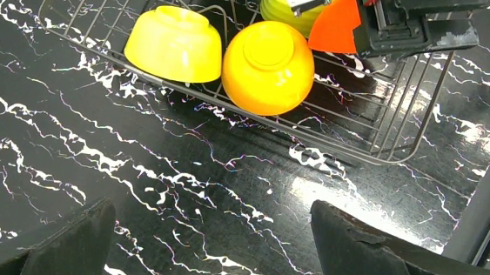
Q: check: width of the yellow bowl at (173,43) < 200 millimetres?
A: Yes
